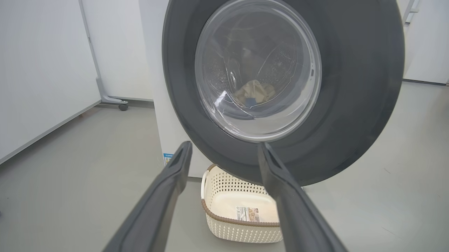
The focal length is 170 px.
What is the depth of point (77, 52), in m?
0.918
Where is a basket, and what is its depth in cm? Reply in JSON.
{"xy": [237, 201], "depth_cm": 62.0}
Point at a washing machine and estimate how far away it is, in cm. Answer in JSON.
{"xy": [278, 69], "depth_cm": 48.6}
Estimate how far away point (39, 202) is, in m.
0.574
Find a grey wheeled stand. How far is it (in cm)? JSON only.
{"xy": [106, 99], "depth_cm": 114.1}
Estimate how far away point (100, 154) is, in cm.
80.3
